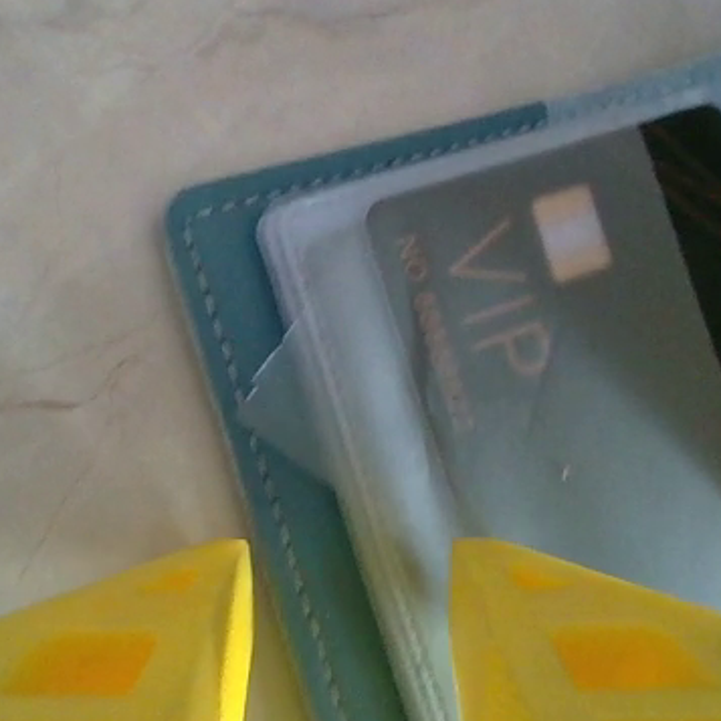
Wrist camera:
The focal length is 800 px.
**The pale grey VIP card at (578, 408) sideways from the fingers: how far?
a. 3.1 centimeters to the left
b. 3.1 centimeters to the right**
b.

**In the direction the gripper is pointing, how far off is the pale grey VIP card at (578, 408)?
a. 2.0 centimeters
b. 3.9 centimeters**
a.

